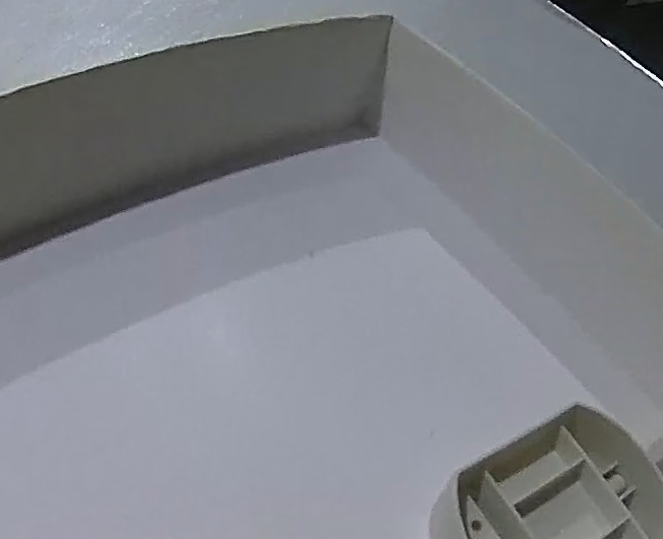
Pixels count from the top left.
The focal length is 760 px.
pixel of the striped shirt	Can't see any striped shirt
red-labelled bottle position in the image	Red-labelled bottle not found
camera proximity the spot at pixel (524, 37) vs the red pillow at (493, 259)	Not visible
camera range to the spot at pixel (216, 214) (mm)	250
